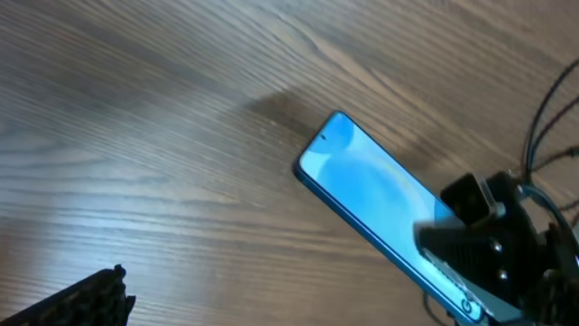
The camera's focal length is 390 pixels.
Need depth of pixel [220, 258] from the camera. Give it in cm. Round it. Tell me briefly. The camera sees pixel [220, 258] at a depth of 39 cm.
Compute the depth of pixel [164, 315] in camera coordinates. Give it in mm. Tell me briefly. The range from the camera to pixel [164, 315] is 395 mm.
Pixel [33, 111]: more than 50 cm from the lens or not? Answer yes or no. no
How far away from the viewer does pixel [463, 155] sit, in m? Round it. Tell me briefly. Pixel [463, 155] lies at roughly 0.43 m from the camera.
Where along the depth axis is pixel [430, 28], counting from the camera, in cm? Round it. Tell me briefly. From where the picture was taken, pixel [430, 28] is about 35 cm away.
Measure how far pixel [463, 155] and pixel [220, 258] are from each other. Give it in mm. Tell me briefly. A string stretched from pixel [463, 155] to pixel [220, 258] would measure 282 mm.
